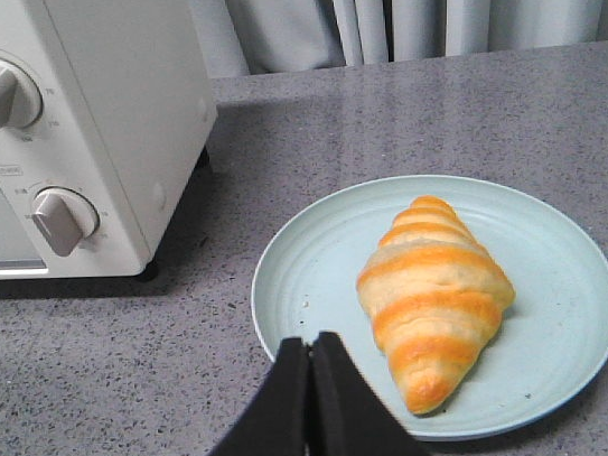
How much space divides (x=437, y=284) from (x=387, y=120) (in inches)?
10.46

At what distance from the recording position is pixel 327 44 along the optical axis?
632 millimetres

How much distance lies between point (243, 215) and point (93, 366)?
0.507ft

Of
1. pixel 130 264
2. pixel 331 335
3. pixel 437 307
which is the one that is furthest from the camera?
pixel 130 264

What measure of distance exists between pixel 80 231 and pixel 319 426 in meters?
0.27

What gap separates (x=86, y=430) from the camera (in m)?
0.30

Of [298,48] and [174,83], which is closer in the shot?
[174,83]

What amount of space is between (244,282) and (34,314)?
142mm

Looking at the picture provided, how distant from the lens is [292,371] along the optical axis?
0.10 meters

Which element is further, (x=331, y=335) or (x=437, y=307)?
(x=437, y=307)

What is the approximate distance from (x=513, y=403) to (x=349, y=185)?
0.22 metres

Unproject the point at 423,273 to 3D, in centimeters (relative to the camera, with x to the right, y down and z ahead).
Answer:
(6.2, 2.4, 28.3)

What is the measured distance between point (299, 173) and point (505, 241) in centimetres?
18.2

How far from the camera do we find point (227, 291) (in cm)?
36.3

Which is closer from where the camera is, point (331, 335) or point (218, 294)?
point (331, 335)

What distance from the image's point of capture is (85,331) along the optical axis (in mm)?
354

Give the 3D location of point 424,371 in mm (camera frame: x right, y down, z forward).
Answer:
(58, 68, 262)

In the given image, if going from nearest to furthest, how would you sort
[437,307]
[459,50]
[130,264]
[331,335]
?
[331,335] → [437,307] → [130,264] → [459,50]

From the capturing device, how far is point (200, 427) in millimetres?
287

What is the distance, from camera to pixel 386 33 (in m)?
0.61

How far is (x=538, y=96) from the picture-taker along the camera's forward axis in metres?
0.50

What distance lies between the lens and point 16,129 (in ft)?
0.93

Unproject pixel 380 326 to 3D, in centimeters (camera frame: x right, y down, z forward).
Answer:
(4.0, 5.2, 28.6)
